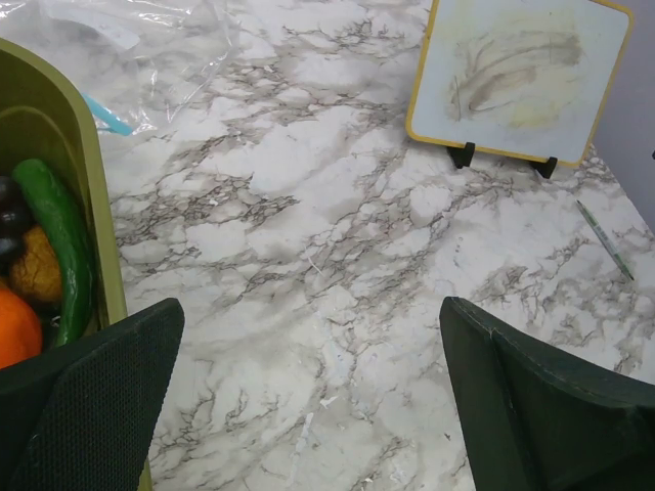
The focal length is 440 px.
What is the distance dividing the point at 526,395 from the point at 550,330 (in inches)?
20.30

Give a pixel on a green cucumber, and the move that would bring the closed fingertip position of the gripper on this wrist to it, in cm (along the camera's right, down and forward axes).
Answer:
[58, 230], offset (-17.5, -3.0, 14.9)

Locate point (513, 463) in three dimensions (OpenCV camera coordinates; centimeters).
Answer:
(3.9, 4.6, 9.1)

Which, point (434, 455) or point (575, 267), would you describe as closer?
point (434, 455)

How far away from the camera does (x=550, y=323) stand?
0.541 metres

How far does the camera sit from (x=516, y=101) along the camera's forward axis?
57.9 centimetres

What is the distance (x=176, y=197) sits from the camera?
0.437 meters

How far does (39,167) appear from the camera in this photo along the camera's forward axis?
1.036 ft

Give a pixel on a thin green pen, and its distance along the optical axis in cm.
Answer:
[605, 237], 64.7 cm

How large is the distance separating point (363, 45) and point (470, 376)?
1.984 feet

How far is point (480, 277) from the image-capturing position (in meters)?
0.532

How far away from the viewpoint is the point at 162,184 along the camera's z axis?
0.437 meters

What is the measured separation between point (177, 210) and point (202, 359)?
0.146 m

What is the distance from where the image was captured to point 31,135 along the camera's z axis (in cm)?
30.6

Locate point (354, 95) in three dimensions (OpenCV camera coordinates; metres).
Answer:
(0.036, -0.196, 0.583)

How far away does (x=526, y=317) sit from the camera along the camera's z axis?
0.531m

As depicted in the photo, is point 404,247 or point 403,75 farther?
point 403,75

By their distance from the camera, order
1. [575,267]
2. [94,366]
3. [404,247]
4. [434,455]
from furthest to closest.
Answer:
[575,267] > [404,247] > [434,455] > [94,366]

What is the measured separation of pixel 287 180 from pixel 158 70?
0.615 ft
